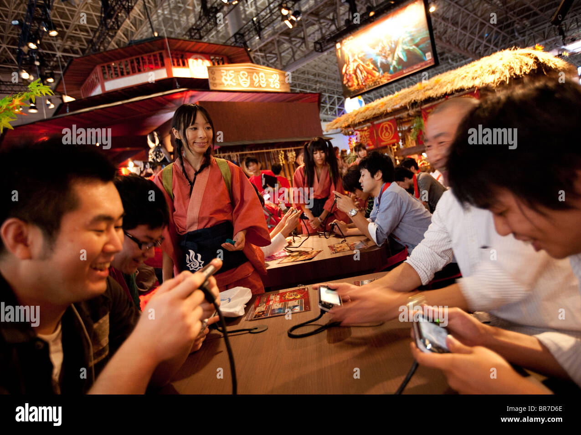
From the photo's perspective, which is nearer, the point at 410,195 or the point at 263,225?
the point at 263,225

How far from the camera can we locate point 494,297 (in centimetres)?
104

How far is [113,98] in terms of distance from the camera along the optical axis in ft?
26.5

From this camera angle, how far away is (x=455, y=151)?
78cm

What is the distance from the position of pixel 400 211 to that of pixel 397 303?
1.54 meters

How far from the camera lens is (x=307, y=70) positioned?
1875cm

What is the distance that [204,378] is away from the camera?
1.01m

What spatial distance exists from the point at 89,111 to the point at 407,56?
282 inches

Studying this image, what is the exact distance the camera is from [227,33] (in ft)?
45.7

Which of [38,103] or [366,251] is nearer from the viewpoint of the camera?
[366,251]

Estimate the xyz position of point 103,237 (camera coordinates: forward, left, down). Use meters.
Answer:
(0.80, 0.47, 0.05)

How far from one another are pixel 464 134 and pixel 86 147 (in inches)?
39.4

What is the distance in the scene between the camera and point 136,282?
2143 millimetres

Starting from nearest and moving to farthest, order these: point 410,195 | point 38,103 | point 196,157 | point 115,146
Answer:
point 196,157
point 410,195
point 115,146
point 38,103

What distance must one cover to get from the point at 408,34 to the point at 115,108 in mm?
6736

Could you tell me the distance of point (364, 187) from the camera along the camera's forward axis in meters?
2.96

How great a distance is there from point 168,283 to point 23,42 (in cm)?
1321

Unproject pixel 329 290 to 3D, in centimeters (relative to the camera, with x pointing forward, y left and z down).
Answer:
(132, -16, 30)

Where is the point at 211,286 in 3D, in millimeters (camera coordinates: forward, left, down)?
(894, 219, 193)

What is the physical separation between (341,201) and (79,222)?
2.53 metres

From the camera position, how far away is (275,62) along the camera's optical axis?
15848 millimetres

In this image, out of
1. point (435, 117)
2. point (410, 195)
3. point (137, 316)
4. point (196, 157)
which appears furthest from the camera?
point (410, 195)
